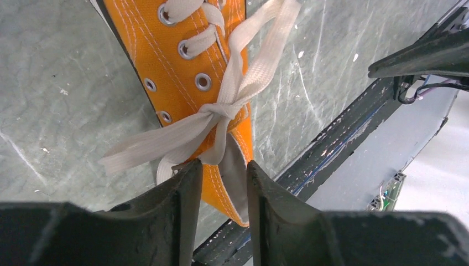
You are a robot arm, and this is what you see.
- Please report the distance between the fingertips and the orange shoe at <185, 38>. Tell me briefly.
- The distance separating the orange shoe at <185, 38> from the fingertips is 7.5 cm.
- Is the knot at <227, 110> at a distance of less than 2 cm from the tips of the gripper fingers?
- no
